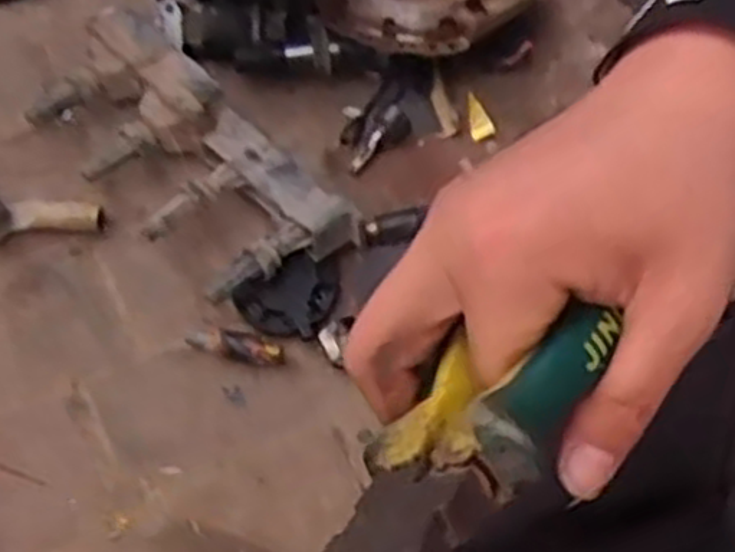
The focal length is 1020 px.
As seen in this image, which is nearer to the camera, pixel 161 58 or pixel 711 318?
pixel 711 318

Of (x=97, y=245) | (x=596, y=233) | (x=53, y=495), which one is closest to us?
(x=596, y=233)

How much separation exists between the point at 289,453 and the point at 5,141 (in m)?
0.362

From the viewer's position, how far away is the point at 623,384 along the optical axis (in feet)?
0.858

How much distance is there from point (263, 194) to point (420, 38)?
7.75 inches

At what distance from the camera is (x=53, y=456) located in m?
0.758

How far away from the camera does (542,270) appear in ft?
0.844

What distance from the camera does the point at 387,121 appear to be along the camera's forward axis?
0.874m

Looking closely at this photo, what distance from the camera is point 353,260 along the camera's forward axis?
2.696 ft

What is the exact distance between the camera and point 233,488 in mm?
752

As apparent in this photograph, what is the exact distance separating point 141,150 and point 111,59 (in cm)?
8.4

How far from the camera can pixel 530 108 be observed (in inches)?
35.38

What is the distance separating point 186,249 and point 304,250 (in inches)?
3.98

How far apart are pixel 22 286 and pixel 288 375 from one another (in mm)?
227

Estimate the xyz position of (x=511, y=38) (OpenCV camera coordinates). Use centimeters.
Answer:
(12.7, -20.9, 89.4)

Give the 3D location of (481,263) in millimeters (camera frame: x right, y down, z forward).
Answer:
(29, -3, 257)

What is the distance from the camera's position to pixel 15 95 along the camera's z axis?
90.3 cm

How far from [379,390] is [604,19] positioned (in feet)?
2.491

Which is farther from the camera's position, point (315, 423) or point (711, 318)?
point (315, 423)

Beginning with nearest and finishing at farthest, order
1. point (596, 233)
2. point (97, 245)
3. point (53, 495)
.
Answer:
point (596, 233) → point (53, 495) → point (97, 245)

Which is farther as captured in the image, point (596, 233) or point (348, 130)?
point (348, 130)

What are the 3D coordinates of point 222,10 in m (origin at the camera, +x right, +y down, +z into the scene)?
(-0.124, -0.227, 0.886)

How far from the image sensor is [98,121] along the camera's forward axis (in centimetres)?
90.7
